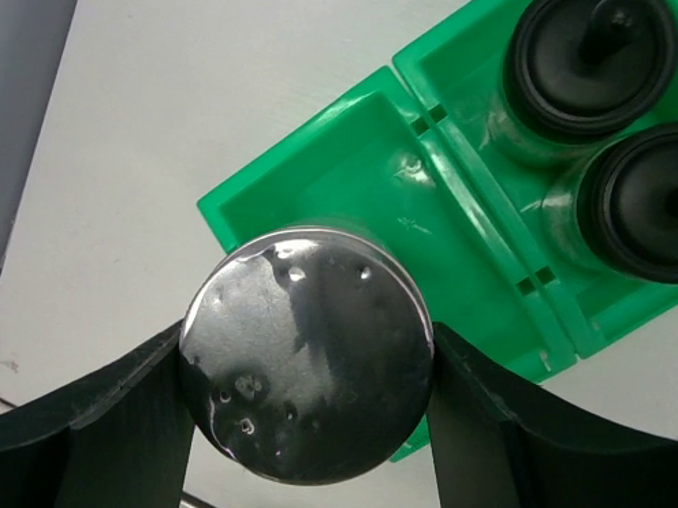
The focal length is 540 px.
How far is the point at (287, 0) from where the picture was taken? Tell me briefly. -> Estimated at 34.2cm.
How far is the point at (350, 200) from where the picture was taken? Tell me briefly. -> Estimated at 33.5cm.
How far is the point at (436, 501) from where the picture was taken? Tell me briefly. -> Estimated at 33.1cm.
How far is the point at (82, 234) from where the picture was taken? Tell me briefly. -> Estimated at 37.6cm.
